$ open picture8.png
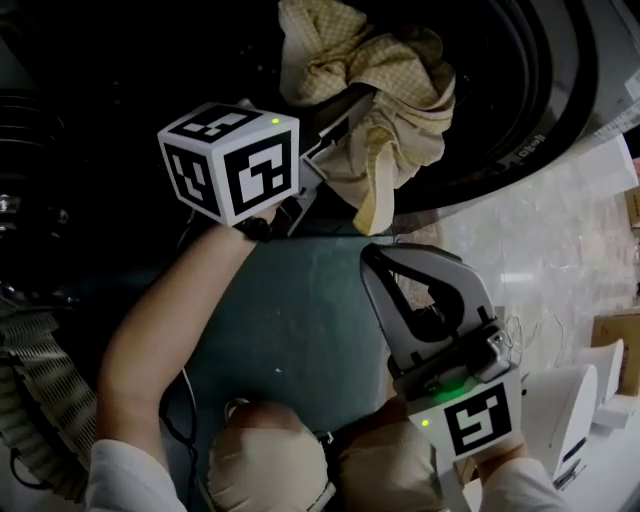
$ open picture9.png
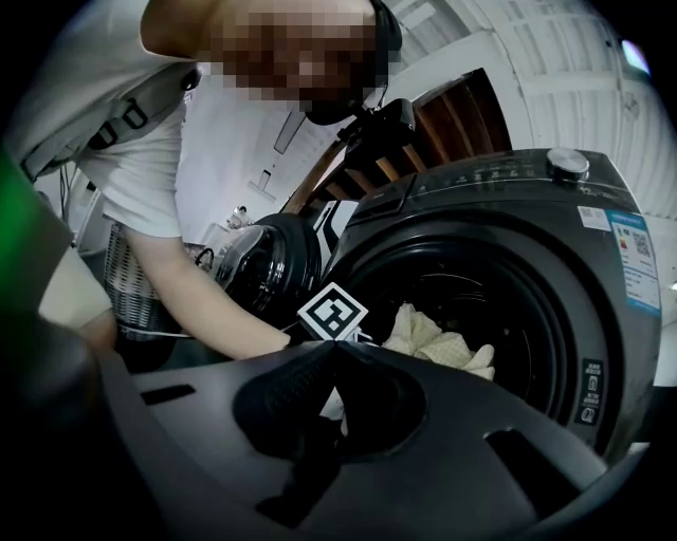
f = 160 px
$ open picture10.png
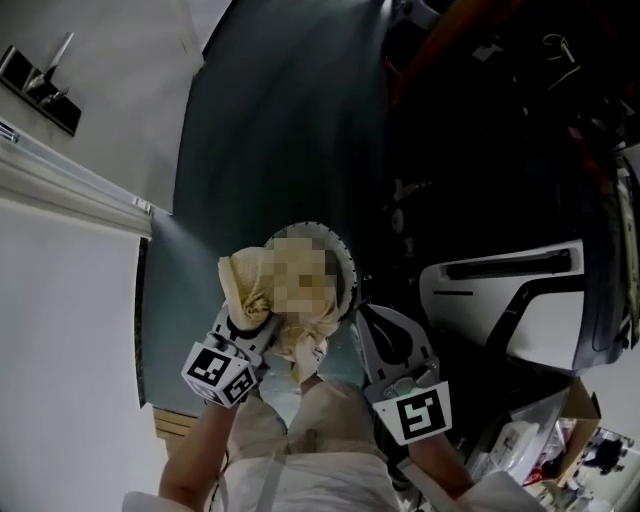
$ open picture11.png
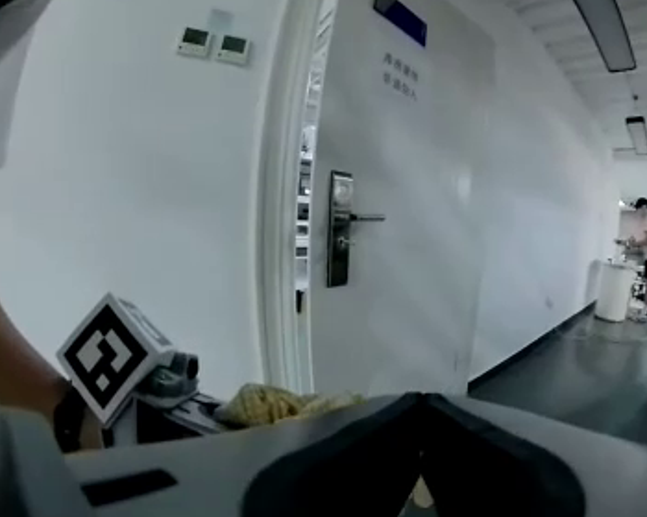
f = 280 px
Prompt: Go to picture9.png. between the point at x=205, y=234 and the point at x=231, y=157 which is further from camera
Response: The point at x=205, y=234.

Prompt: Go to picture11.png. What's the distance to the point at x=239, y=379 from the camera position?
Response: 88 centimeters.

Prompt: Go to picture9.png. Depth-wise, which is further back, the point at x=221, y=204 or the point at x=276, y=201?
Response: The point at x=276, y=201.

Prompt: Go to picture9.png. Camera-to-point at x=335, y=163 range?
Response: 159 centimeters.

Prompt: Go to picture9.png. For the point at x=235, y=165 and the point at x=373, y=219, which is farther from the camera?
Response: The point at x=235, y=165.

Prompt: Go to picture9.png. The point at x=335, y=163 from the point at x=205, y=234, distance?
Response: 390 centimeters.

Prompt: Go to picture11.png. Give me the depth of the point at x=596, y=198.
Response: 219 centimeters.

